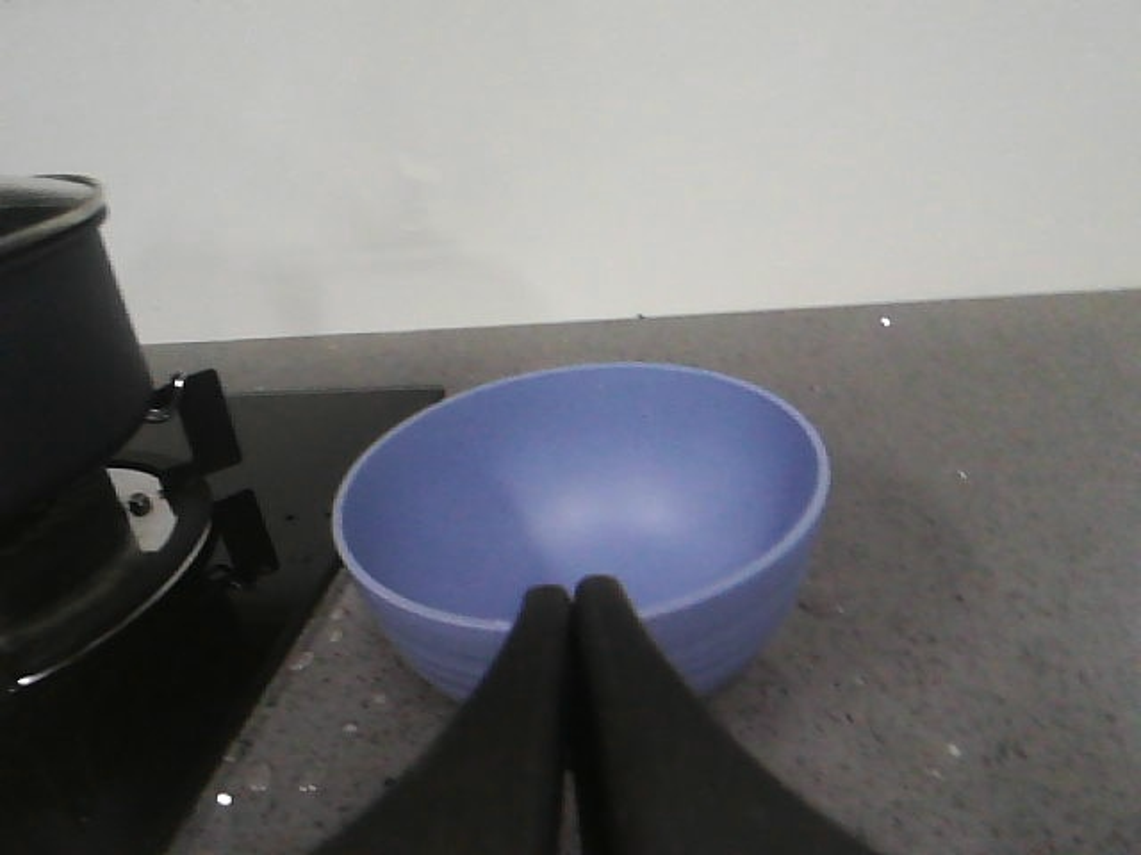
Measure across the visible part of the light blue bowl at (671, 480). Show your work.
Physical size ~ 13.3 cm
Edges: (334, 535), (817, 524)
Size in pixels = sqrt((817 - 334)**2 + (535 - 524)**2) = 483 px
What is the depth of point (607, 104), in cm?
52.1
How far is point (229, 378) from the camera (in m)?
0.55
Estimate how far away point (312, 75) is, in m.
0.53
